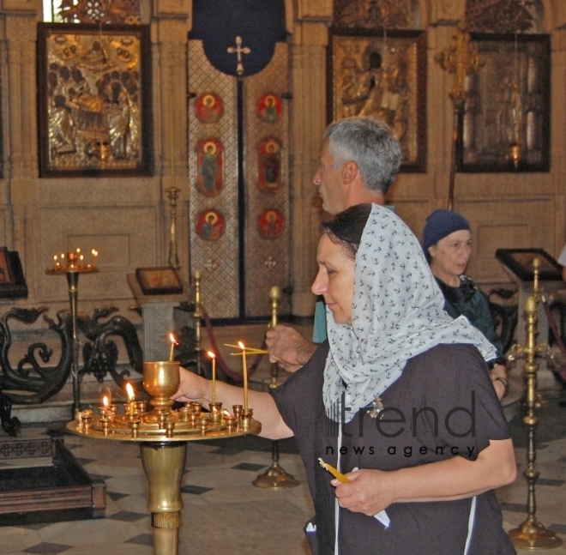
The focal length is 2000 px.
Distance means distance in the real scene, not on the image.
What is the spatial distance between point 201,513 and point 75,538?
3.67 feet

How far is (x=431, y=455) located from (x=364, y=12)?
20.1m

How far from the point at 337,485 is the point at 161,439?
397mm

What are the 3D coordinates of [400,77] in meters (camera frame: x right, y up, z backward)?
(1.43, 2.44, -24.40)

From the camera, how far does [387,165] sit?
656 cm

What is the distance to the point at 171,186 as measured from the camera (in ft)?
70.0

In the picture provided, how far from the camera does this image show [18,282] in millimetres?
15166

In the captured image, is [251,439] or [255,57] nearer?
[251,439]

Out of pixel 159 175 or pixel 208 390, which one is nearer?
pixel 208 390

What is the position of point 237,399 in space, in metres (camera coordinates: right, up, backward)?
(-0.12, -0.33, -5.40)

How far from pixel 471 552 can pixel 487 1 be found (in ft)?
69.2

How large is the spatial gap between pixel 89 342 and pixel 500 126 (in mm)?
10335

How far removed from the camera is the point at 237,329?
75.0 ft

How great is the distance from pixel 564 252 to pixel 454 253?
14.0 feet

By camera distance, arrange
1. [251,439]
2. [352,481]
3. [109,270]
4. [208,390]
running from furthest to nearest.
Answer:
1. [109,270]
2. [251,439]
3. [208,390]
4. [352,481]

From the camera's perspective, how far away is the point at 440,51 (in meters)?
23.8

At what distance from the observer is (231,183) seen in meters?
23.7

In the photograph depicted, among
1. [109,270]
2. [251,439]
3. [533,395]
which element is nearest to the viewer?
[533,395]

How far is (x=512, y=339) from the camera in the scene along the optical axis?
1838 cm

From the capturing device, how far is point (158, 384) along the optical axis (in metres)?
4.56

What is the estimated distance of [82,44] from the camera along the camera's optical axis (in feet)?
73.6

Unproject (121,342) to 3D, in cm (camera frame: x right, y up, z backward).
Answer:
(-169, -68, -2086)

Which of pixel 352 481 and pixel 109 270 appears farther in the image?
pixel 109 270
